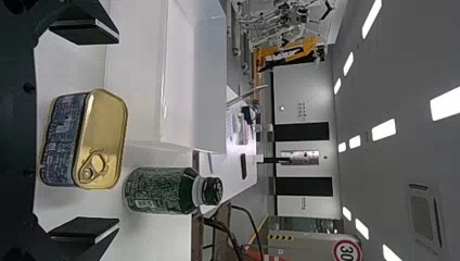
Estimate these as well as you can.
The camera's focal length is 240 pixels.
Input: Seen from the wrist camera, is moving the bottle toward the tin at pixel (85, 132) a move to the right or to the left?
Output: Left.
Input: When the bottle is moved to the tin at pixel (85, 132), is the motion up or down in the image?
Output: Up.
Input: With fingers that open to 2.7 cm, is the bottle too wide for the gripper to close around it? Return a boolean.
Output: True
